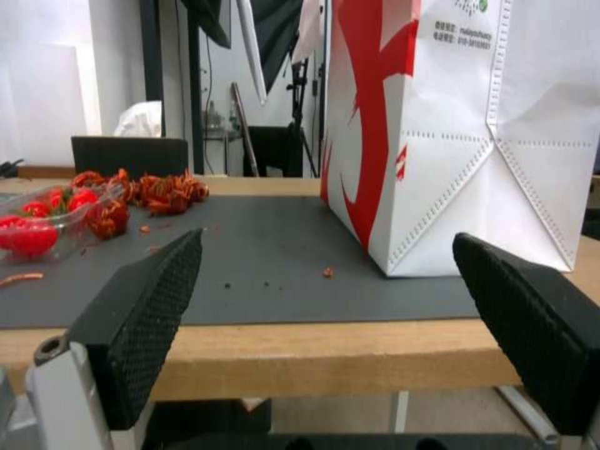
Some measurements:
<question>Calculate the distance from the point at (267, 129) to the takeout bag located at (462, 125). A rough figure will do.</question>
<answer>2668 millimeters.</answer>
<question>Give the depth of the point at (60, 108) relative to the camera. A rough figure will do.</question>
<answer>724 millimeters.</answer>
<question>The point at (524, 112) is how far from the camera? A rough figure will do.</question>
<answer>252 millimeters.</answer>
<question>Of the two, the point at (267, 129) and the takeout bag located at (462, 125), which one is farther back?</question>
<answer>The point at (267, 129).</answer>
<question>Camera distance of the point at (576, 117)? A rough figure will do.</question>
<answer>251 millimeters.</answer>
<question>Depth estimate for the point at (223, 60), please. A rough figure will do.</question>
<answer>2756 millimeters.</answer>
